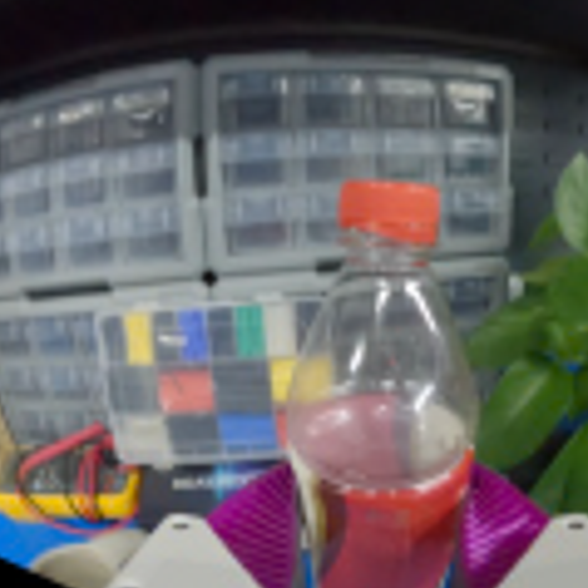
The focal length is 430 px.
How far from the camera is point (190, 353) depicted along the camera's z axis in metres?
0.34

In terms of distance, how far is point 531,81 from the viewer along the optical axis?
18.12 inches

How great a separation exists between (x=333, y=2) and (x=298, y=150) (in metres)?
0.16

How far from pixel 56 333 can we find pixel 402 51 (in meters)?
0.48

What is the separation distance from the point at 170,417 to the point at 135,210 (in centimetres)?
17.2

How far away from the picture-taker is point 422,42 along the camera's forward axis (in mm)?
435

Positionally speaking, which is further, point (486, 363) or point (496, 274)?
point (496, 274)

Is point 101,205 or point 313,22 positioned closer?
point 101,205

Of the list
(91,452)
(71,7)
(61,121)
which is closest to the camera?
(71,7)

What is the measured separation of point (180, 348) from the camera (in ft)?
1.10

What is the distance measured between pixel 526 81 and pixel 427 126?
260 mm

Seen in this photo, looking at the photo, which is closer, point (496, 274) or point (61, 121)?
point (61, 121)

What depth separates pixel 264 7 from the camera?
345mm

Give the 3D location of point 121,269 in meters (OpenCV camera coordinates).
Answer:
(-0.152, -0.020, 0.356)

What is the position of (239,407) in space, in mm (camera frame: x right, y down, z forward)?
(-46, 90, 337)

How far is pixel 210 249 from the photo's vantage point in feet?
1.17

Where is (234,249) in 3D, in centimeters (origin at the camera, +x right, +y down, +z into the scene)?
(-5.0, -3.7, 35.7)

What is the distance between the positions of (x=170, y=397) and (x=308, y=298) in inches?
5.47

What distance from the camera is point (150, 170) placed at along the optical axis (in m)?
0.34

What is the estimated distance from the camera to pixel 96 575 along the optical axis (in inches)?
7.48

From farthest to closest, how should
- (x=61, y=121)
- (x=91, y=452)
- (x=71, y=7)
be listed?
(x=91, y=452) → (x=61, y=121) → (x=71, y=7)

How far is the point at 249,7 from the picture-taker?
34.4 centimetres

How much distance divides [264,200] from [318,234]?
0.05m
